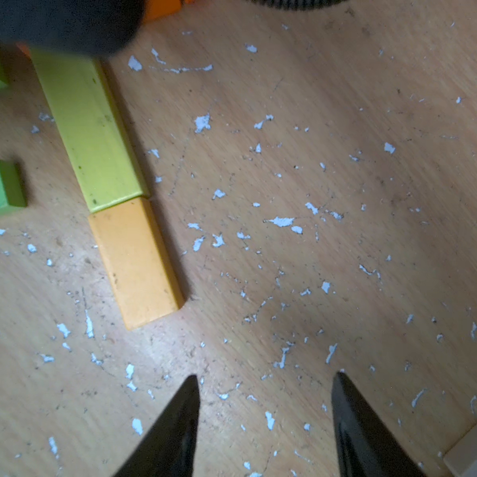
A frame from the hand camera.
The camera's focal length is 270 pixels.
Input: Robot hand: nearer to the yellow-green block at x=81, y=101 or to the yellow-orange block at x=123, y=225?
Output: the yellow-orange block
